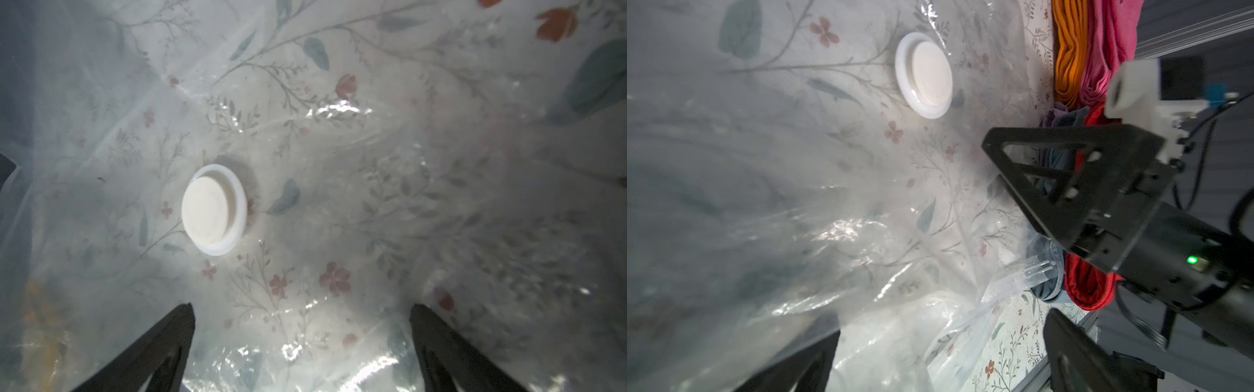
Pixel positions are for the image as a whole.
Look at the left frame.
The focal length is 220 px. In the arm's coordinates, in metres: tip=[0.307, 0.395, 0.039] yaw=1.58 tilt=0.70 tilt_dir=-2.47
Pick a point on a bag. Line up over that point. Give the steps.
Bag: pixel (373, 170)
Spot straight below the gripper: (329, 297)
Offset right in the image ≈ 0.024 m
Offset up in the image ≈ 0.063 m
Image right, in the arm's axes = (cos(yaw), sin(yaw)) = (cos(1.58), sin(1.58)) = (-0.009, 1.000)
Image up, in the arm's axes = (-sin(yaw), cos(yaw)) = (-1.000, -0.009)
Move = offset right · image right + offset up · image up = 0.024 · (-0.009, 1.000) + 0.063 · (-1.000, -0.009) = (-0.063, 0.023) m
New position = tip + move = (0.307, 0.395) + (-0.063, 0.023) = (0.244, 0.418) m
Length of the move = √((-0.063)² + 0.023²) = 0.067 m
Lined up to begin with (within 0.02 m)? 0.067 ≥ 0.02, so no
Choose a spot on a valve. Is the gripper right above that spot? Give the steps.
Valve: pixel (214, 208)
Spot straight below the gripper: (329, 297)
Offset right in the image ≈ -0.080 m
Offset up in the image ≈ 0.044 m
Image right, in the arm's axes = (cos(yaw), sin(yaw)) = (cos(1.58), sin(1.58)) = (-0.009, 1.000)
Image up, in the arm's axes = (-sin(yaw), cos(yaw)) = (-1.000, -0.009)
Move = offset right · image right + offset up · image up = -0.080 · (-0.009, 1.000) + 0.044 · (-1.000, -0.009) = (-0.043, -0.080) m
New position = tip + move = (0.307, 0.395) + (-0.043, -0.080) = (0.264, 0.315) m
Length of the move = √((-0.043)² + (-0.080)²) = 0.091 m
Lined up (within 0.02 m)? 0.091 ≥ 0.02, so no
